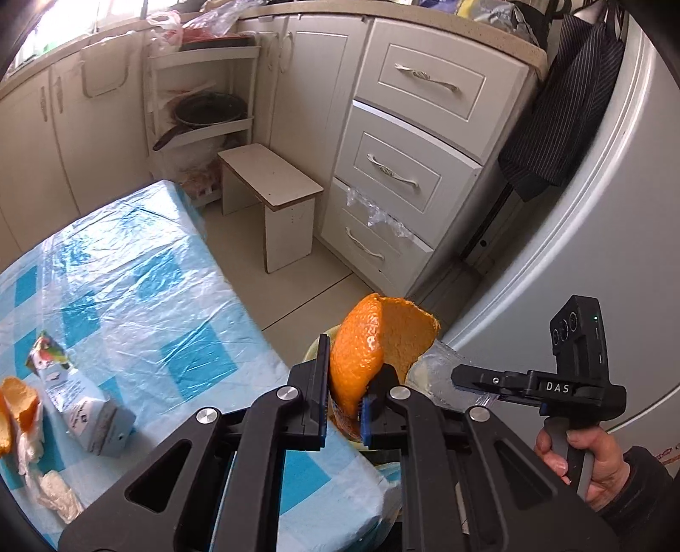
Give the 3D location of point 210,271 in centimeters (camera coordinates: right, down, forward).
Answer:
(-13.4, -0.4, 25.1)

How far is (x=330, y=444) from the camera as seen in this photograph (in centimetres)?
16.8

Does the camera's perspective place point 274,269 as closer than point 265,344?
No

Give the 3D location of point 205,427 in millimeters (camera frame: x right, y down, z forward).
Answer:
(-38, 43, 58)

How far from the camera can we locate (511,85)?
0.886 ft

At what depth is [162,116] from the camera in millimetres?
634

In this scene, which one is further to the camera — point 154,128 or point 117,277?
point 154,128

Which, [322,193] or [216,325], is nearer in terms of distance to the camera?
[216,325]

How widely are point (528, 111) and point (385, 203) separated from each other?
400 millimetres

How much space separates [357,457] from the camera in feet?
0.54

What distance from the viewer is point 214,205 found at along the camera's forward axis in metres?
0.95

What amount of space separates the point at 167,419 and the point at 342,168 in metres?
0.65

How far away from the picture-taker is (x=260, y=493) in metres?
0.04

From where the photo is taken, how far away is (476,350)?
416 millimetres

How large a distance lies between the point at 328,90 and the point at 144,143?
29.65 inches

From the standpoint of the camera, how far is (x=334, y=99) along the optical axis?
0.55 m

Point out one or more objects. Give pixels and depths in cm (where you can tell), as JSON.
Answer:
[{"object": "desk", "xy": [140, 289], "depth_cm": 21.8}, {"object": "yellow bin", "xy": [312, 350]}, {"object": "small drink carton", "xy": [83, 407]}, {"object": "large curved orange peel", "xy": [374, 344], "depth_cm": 8.5}]

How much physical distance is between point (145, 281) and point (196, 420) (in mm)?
233
